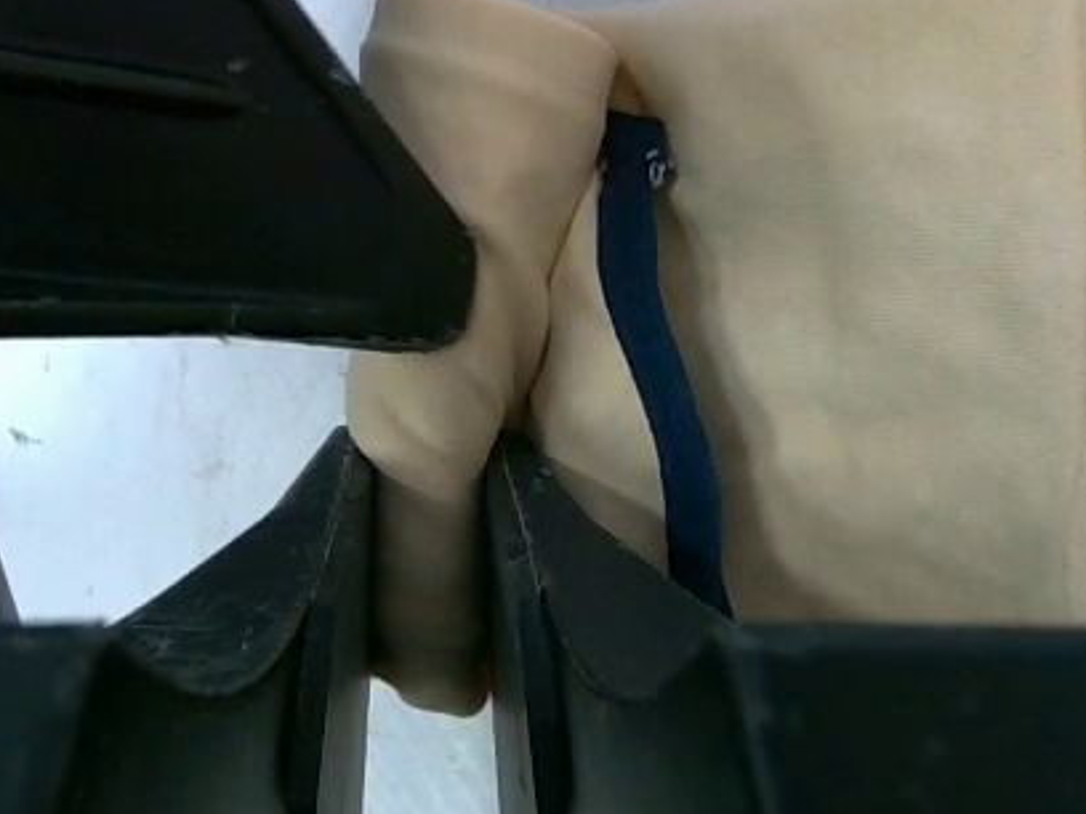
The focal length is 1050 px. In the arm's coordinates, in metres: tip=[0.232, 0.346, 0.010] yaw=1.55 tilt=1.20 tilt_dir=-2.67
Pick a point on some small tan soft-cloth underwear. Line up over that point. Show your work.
Small tan soft-cloth underwear: at (980, 208)
Where the gripper would land: (498, 435)
Error right in the picture: about 0.073 m
Error up in the picture: about 0.025 m
Picture right, in the arm's axes = (cos(yaw), sin(yaw)) = (cos(1.55), sin(1.55)) = (0.021, 1.000)
Picture up, in the arm's axes = (-sin(yaw), cos(yaw)) = (-1.000, 0.021)
Move = error right * picture right + error up * picture up = 0.073 * (0.021, 1.000) + 0.025 * (-1.000, 0.021) = (-0.023, 0.074) m
Goal = tip + move = (0.232, 0.346) + (-0.023, 0.074) = (0.209, 0.420) m
Distance to move = sqrt((-0.023)^2 + 0.074^2) = 0.077 m
Already lined up (within 0.02 m)? 0.077 >= 0.02, so no
